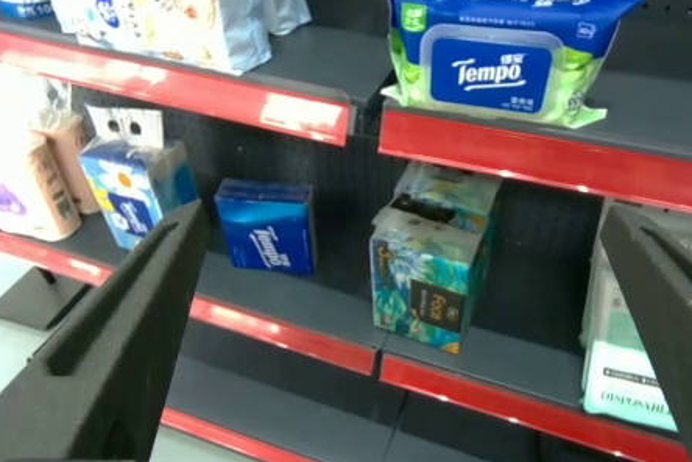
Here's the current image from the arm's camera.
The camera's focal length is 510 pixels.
(1) Can you estimate how wide the blue tissue pack seen at (265, 209) actually is?
[1] 288mm
[2] 148mm
[3] 39mm
[4] 76mm
Solution: 2
(2) What distance is there between the blue tissue pack seen at (265, 209) and the teal box seen at (141, 178)?
[1] 725mm
[2] 306mm
[3] 199mm
[4] 471mm
Solution: 3
